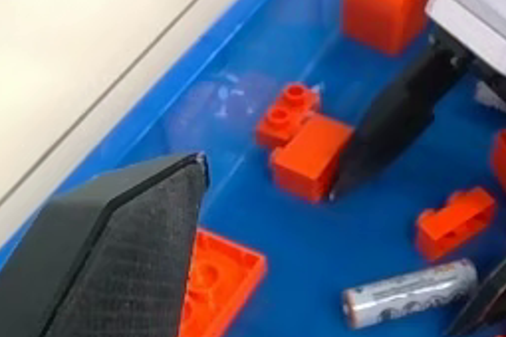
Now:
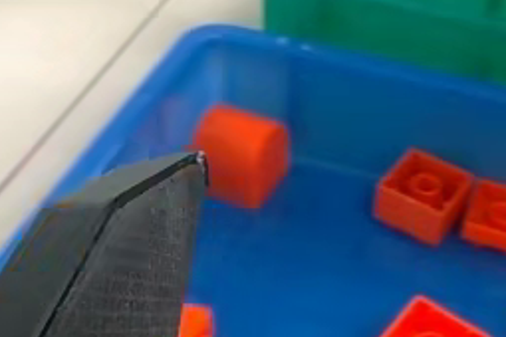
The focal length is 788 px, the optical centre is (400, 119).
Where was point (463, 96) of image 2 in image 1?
out of view
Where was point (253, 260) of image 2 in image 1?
hidden
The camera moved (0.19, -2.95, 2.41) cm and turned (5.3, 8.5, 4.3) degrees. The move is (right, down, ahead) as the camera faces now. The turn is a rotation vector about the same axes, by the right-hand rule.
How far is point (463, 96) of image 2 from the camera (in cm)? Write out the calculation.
Match in image 1: out of view, so can't triangulate
Depth by eye: about 32.6 cm
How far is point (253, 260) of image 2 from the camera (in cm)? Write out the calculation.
Match in image 1: hidden, so can't triangulate
Depth by eye: about 30.8 cm
